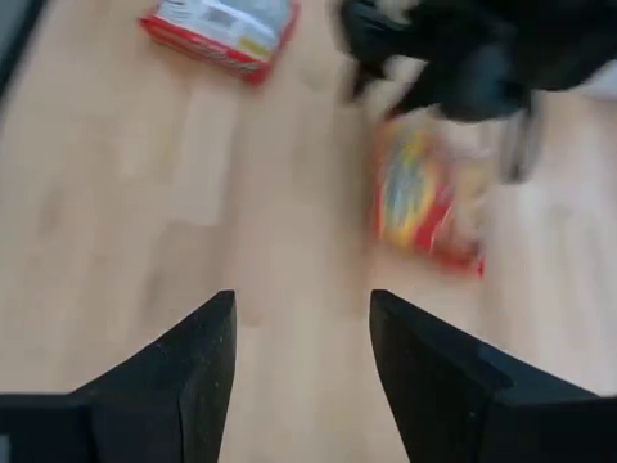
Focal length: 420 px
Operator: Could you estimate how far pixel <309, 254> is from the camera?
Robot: Depth: 0.361 metres.
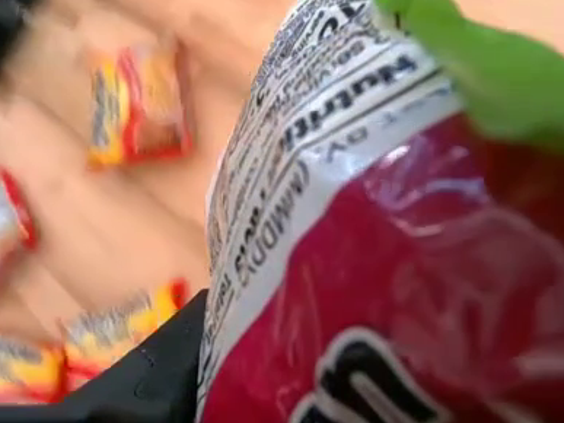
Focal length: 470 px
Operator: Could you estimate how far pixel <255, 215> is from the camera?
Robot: Depth: 0.067 metres.
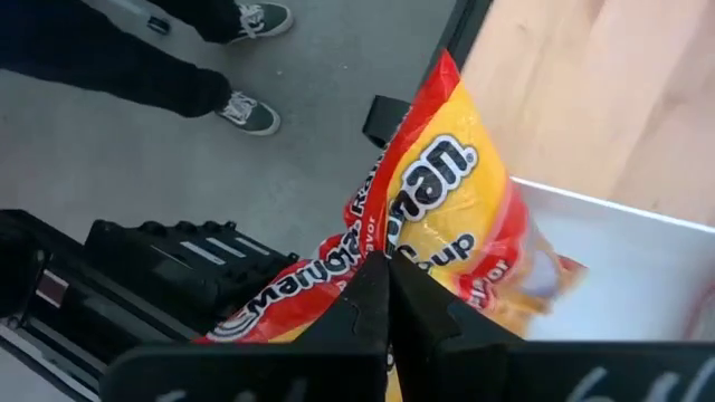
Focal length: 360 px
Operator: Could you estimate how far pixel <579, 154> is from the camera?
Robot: Depth: 0.194 metres.
